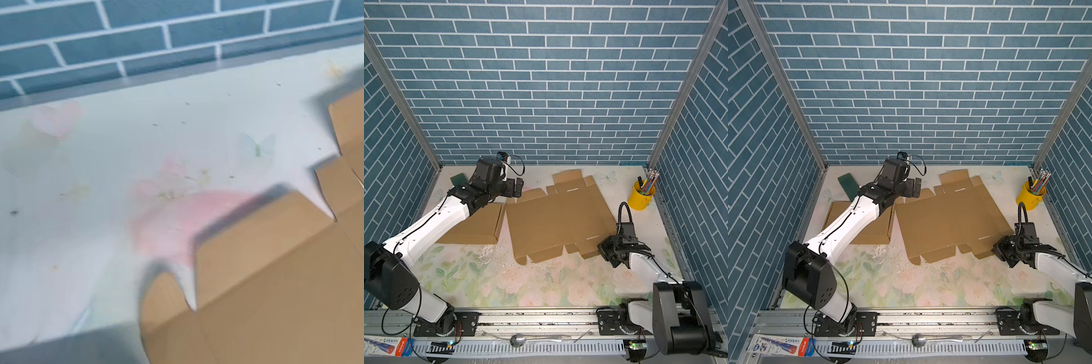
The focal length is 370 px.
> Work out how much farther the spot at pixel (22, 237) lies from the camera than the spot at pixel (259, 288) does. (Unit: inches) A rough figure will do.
2 inches
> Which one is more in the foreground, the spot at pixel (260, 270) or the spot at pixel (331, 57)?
The spot at pixel (260, 270)
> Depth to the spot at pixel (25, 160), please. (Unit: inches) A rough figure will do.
17 inches
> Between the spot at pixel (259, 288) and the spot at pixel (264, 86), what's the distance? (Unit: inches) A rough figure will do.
9 inches
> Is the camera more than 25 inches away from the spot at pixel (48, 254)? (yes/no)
No
